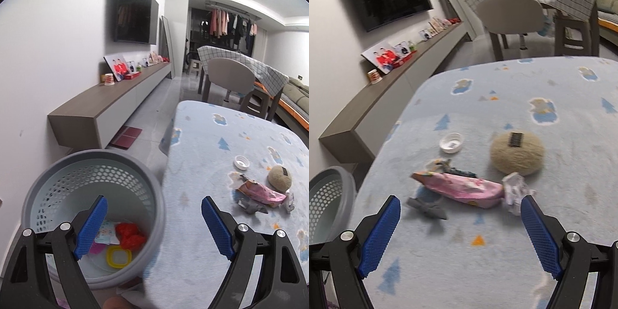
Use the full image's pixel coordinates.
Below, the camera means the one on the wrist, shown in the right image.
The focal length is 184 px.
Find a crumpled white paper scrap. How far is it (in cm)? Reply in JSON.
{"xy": [515, 190], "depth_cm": 19.6}
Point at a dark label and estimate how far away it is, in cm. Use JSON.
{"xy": [516, 139], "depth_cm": 23.2}
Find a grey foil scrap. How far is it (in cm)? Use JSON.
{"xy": [429, 207], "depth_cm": 22.9}
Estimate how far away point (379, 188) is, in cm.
30.0
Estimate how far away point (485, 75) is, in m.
0.479
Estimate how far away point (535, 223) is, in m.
0.090
